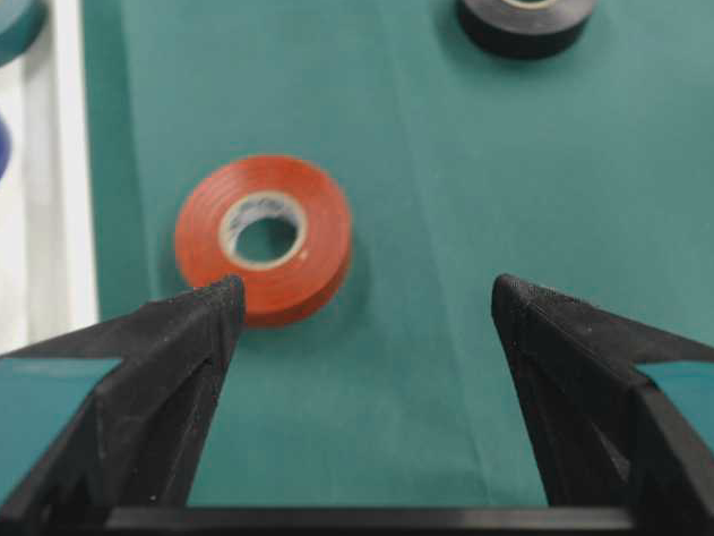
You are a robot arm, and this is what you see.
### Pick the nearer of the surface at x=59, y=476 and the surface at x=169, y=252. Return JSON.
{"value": "surface at x=59, y=476"}

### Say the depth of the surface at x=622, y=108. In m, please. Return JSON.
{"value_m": 0.354}

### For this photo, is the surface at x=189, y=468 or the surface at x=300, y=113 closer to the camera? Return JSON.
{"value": "surface at x=189, y=468"}

